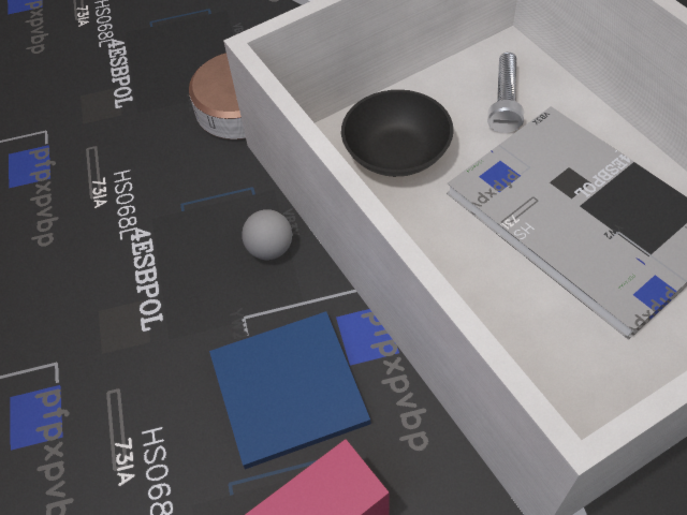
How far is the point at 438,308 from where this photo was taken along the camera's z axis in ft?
1.49

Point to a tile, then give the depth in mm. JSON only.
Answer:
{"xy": [288, 390], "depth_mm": 545}

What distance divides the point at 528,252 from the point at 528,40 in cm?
25.0

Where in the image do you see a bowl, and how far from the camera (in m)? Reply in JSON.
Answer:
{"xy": [397, 132], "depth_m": 0.679}

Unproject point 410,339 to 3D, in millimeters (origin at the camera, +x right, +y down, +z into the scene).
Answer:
(46, 57, 534)

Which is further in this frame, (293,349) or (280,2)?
(280,2)

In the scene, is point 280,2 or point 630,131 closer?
point 630,131

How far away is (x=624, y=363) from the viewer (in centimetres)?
55.1

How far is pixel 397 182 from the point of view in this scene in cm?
65.2

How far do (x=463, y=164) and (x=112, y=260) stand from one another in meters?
0.30

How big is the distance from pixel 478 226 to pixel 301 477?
0.855 feet

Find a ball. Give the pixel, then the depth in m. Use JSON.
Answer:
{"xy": [266, 234], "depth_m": 0.588}

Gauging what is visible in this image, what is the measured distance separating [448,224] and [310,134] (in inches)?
6.09

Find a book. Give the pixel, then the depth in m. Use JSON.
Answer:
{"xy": [593, 219], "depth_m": 0.604}

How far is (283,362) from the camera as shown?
1.830 feet

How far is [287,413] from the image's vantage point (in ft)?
1.76

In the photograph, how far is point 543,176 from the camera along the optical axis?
24.81 inches

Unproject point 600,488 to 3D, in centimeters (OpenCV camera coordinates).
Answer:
(15.7, 14.2, 47.7)

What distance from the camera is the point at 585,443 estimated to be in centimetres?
40.0

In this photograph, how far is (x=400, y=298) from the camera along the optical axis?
509 millimetres
